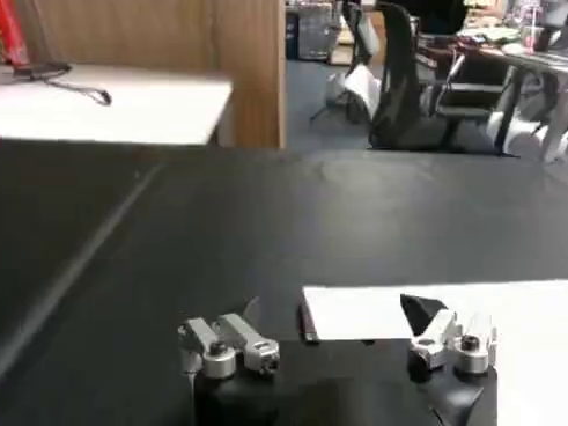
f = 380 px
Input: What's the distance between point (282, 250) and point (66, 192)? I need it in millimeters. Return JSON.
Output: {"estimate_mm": 273}
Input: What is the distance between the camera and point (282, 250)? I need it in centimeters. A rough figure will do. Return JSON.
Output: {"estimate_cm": 37}
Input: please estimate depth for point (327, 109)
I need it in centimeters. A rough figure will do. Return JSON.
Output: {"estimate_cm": 388}
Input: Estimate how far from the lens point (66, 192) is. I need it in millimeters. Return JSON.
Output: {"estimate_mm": 459}
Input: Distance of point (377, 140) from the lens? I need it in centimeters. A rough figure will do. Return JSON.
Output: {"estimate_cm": 176}
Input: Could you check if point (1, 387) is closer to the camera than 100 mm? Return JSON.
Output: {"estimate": false}
